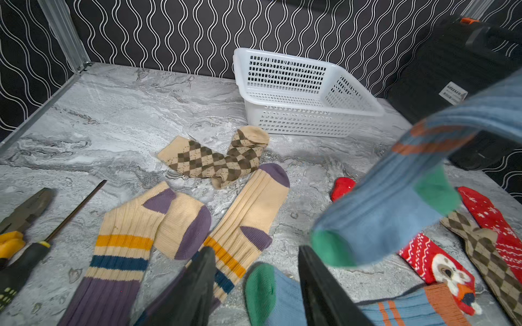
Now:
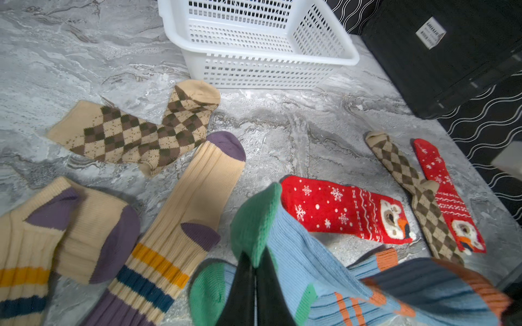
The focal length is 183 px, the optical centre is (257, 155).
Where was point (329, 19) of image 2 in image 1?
[355, 85]
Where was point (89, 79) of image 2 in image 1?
[182, 124]
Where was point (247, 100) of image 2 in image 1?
[289, 143]
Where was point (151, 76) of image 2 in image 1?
[220, 123]
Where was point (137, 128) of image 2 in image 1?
[210, 156]
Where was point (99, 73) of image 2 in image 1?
[188, 120]
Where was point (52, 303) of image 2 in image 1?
[148, 269]
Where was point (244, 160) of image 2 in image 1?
[288, 186]
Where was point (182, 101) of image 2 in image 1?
[241, 140]
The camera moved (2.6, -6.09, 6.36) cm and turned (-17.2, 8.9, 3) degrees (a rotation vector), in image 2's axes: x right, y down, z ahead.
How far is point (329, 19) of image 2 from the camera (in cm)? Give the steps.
Same point in image 1: (355, 85)
Lens distortion: small, but non-square pixels can throw off triangulation
Estimated depth ≈ 39.7 cm
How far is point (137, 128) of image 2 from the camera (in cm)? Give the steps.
Same point in image 1: (210, 156)
Lens distortion: small
Without the rotation = (210, 156) rotated by (17.2, -8.9, -3) degrees = (174, 101)
Disparity in x = 174 − 137 = 37 px
Pixels from centre = 174 − 257 = -83 px
Depth = (focal length × move right − pixels from centre × move ahead) / disparity = (183 × 2.6 − (-83) × 6.36) / 37 = (475.8 − (-527.88)) / 37 = 1003.68 / 37 = 27.1 cm
